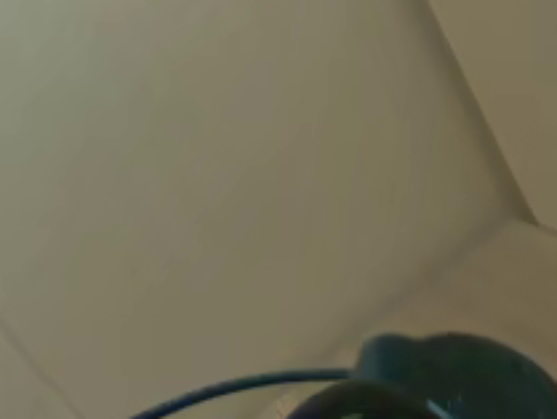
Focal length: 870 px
[request] Pixel column 190, row 350 vs pixel column 529, row 49: is the first one nearer the camera?
[reply] no
[request] How far apart, point to point, are pixel column 363, row 38 and pixel column 521, row 244? (in millimetres)
[reply] 330 millimeters
[request] Tell me how far it is between pixel column 190, row 350 and pixel column 41, row 340. (in millimetres)
[reply] 181 millimeters
[request] what depth is pixel column 521, row 244 at
(in millimetres)
[reply] 1104 millimeters
[request] Estimate the camera's range to pixel column 363, row 38. (in millimetres)
[reply] 1029 millimeters
